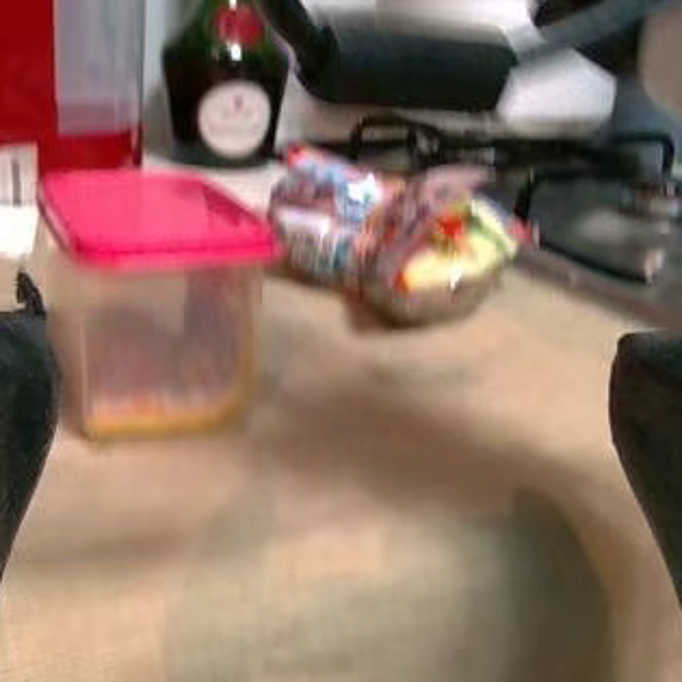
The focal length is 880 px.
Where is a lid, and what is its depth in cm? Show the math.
Pixel: (115, 219)
Endpoints: (46, 219), (263, 219)
Size in pixels = 263 - 46 = 217 px
Physical size ≈ 6.8 cm
Depth = focal length × physical size / size in pixels = 880 × 6.8 / 217 = 27.6 cm
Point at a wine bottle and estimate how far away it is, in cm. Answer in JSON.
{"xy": [226, 63], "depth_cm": 64.2}
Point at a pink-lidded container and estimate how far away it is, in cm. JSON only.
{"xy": [150, 267], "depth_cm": 24.2}
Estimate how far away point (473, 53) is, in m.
0.121
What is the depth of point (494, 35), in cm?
12.4
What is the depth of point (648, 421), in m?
0.093
